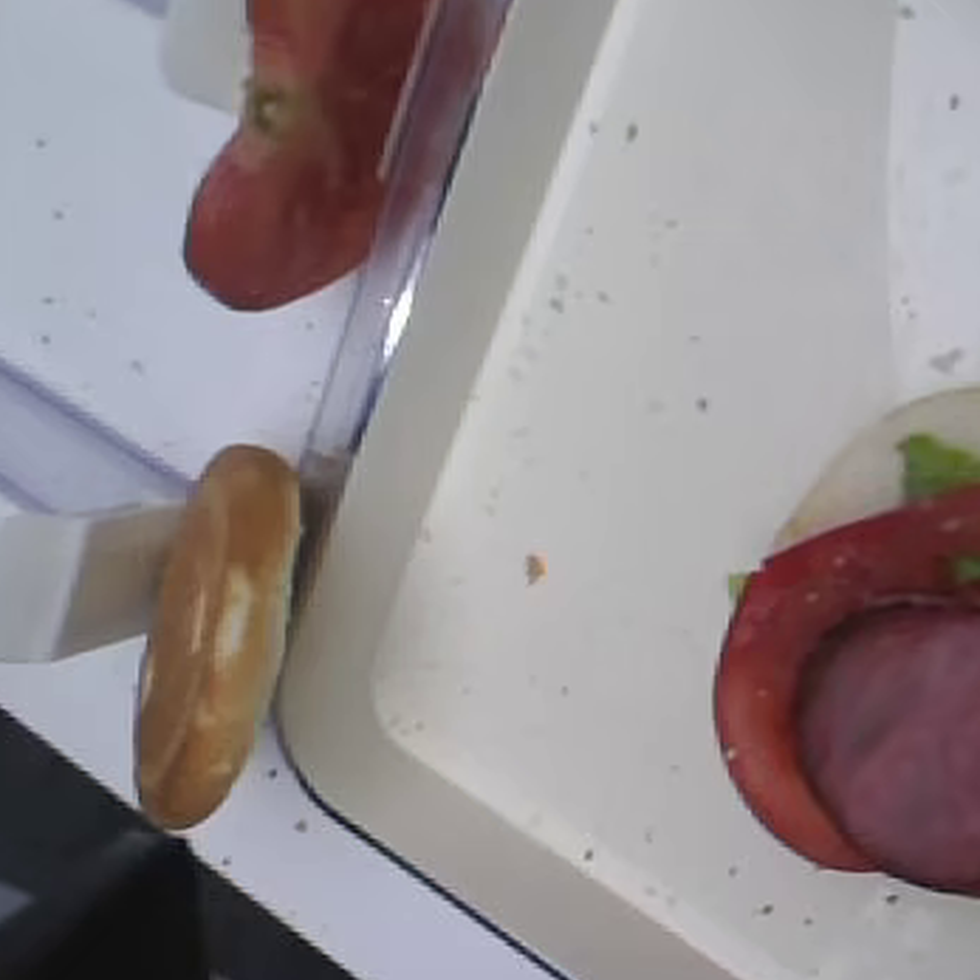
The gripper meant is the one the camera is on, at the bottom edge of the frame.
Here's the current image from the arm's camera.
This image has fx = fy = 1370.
1. How far do the fingertips need to slide left or right to match up with the meat patty?
Right 4.9 centimeters.
2. The meat patty: how far in front of the fingers, along the direction the hand points?
11.9 centimeters.
